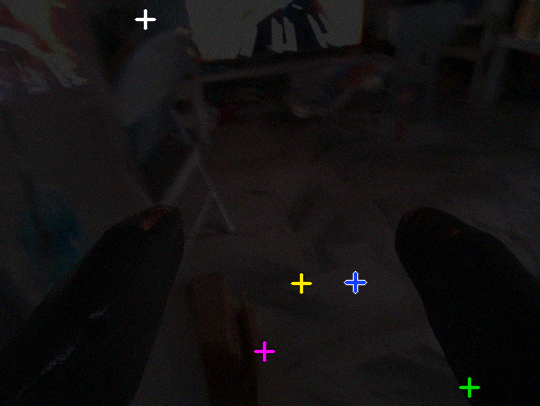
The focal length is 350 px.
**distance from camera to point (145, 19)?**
Around 82.0 centimetres

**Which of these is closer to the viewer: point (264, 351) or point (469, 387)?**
Point (469, 387)

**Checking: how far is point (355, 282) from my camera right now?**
Around 106.9 centimetres

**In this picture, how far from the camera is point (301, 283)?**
Around 107.6 centimetres

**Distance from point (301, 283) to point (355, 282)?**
Around 16.8 centimetres

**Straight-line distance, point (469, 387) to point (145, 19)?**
Around 95.6 centimetres

